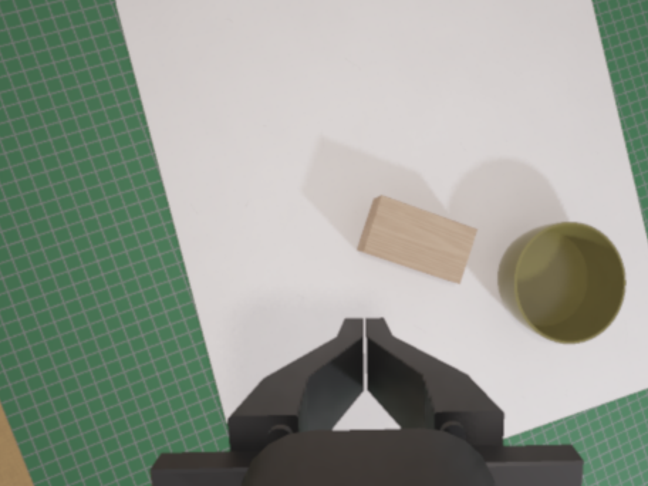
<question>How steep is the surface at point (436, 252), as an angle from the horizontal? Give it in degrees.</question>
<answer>0</answer>
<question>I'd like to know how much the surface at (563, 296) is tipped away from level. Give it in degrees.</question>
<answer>0</answer>
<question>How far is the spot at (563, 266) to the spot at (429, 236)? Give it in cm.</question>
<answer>14.6</answer>
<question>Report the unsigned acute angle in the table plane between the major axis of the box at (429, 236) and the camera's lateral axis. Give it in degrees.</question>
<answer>19</answer>
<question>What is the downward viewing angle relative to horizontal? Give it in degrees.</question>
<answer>86</answer>
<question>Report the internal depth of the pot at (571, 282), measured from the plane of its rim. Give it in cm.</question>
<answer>3.9</answer>
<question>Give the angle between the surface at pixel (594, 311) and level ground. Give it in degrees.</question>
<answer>82</answer>
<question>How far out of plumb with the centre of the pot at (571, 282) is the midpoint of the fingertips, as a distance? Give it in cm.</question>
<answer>20.2</answer>
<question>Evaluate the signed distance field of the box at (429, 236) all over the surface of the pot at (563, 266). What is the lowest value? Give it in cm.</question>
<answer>3.9</answer>
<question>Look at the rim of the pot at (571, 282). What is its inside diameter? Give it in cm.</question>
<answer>9.7</answer>
